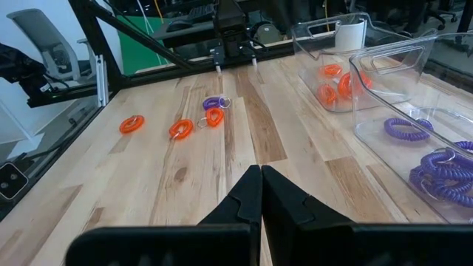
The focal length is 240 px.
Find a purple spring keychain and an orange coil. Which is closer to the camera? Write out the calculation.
Purple spring keychain: pixel (406, 136), depth ≈ 30.8 cm
Orange coil: pixel (326, 91), depth ≈ 44.6 cm
Compare the depths: 30.8 < 44.6
Closer to the camera: purple spring keychain
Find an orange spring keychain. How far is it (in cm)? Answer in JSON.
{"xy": [212, 111], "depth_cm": 49.1}
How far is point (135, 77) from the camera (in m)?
0.762
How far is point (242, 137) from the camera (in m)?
0.403
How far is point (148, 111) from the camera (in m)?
0.570
